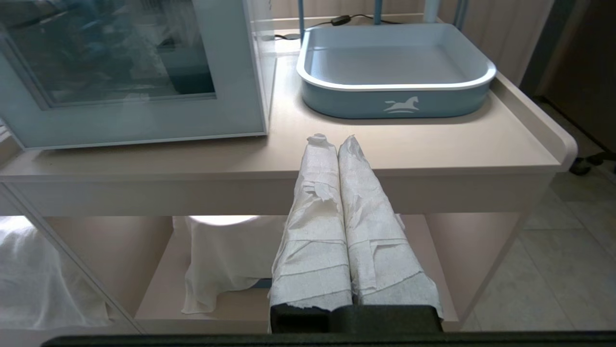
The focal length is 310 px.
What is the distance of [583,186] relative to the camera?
5.176 ft

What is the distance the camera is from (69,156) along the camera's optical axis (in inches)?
19.19

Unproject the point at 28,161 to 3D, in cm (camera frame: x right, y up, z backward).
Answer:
(-43.9, 2.0, -48.5)

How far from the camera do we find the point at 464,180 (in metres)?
0.450

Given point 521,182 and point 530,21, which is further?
point 530,21

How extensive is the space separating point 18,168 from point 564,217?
6.279 ft

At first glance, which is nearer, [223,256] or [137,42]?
[137,42]

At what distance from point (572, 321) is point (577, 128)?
1363mm

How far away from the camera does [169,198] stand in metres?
0.488

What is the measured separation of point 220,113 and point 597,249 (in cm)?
166.8

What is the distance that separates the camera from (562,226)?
1416 millimetres

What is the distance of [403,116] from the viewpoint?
526 mm

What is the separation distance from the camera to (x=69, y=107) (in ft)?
1.467

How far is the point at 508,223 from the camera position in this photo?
0.556 m

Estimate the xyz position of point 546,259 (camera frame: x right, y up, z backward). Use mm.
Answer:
(994, -357, -1302)

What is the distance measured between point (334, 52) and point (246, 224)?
0.462 meters

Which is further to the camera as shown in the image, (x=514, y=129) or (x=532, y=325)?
(x=532, y=325)

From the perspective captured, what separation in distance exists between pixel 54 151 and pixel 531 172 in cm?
72.6

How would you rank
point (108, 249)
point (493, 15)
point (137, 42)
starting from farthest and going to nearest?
point (493, 15) > point (108, 249) > point (137, 42)

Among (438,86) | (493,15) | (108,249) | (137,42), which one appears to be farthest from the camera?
(493,15)

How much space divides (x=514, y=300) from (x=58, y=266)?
148.6 centimetres

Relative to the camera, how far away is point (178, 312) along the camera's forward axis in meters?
0.808

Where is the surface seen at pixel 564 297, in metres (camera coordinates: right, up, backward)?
(0.978, -0.472, -1.191)
